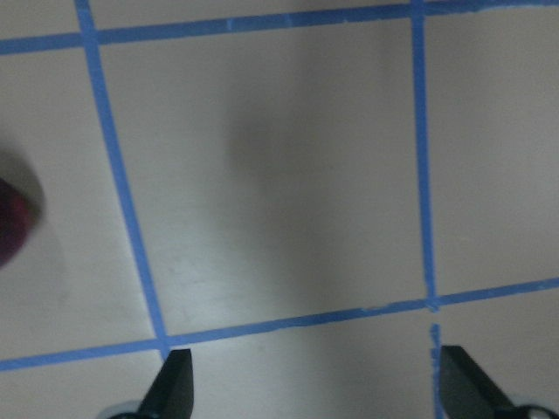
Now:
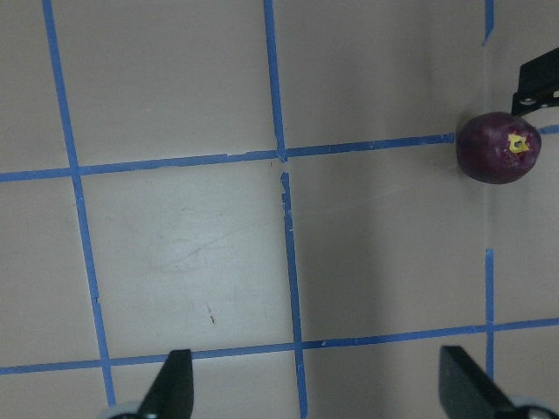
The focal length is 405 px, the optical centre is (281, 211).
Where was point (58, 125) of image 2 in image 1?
[132, 284]
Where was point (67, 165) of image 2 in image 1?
[147, 333]
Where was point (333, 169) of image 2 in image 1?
[489, 315]
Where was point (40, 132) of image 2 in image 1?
[107, 294]
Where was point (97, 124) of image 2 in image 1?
[187, 279]
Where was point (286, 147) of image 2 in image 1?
[438, 294]
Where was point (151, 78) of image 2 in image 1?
[262, 217]
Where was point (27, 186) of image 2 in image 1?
[91, 362]
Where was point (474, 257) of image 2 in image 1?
out of view
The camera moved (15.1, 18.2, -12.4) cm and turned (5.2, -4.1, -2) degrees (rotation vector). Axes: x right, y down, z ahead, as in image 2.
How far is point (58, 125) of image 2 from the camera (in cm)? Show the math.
Match in image 1: (132, 284)
Lens distortion: small
Corrected for the turn = (132, 284) rotated by (-5.2, 4.1, 2) degrees = (158, 316)
Parallax in y = 316 - 125 = 191 px
Pixels from centre = 316 - 211 = 105 px
Depth = (focal length × move down - pixels from centre × move ahead) / parallax = (405 × 18.2 - 105 × (-12.4)) / 191 = (7371 - (-1302)) / 191 = 8673 / 191 = 45.4 cm
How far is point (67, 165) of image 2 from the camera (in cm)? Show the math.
Match in image 1: (147, 333)
Lens distortion: small
Corrected for the turn = (147, 333) rotated by (-5.2, 4.1, 2) degrees = (170, 367)
Parallax in y = 367 - 165 = 202 px
Pixels from centre = 367 - 211 = 156 px
Depth = (focal length × move down - pixels from centre × move ahead) / parallax = (405 × 18.2 - 156 × (-12.4)) / 202 = (7371 - (-1934.4)) / 202 = 9305.4 / 202 = 46.1 cm
